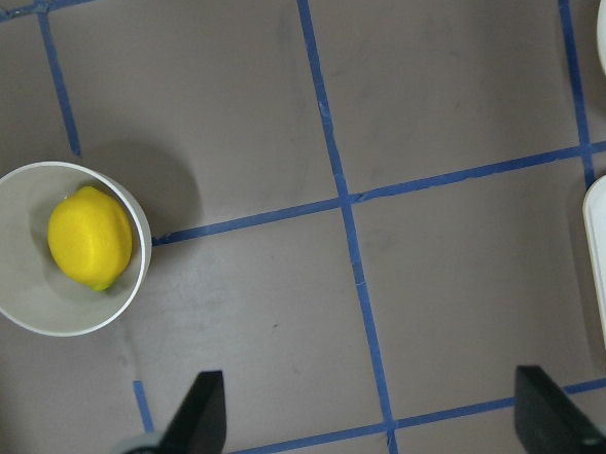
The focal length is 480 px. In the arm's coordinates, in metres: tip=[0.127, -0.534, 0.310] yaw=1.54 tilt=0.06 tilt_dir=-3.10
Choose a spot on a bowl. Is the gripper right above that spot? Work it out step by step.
Bowl: at (30, 309)
Spot straight below the gripper: (346, 247)
Error right in the picture: about -0.286 m
Error up in the picture: about -0.043 m
Picture right, in the arm's axes = (cos(yaw), sin(yaw)) = (cos(1.54), sin(1.54)) = (0.031, 1.000)
Picture up, in the arm's axes = (-sin(yaw), cos(yaw)) = (-1.000, 0.031)
Move = error right * picture right + error up * picture up = -0.286 * (0.031, 1.000) + (-0.043) * (-1.000, 0.031) = (0.034, -0.287) m
New position = tip + move = (0.127, -0.534) + (0.034, -0.287) = (0.161, -0.821) m
Length of the move = sqrt(0.034^2 + (-0.287)^2) = 0.289 m
Lined up (within 0.02 m)? 0.289 >= 0.02, so no
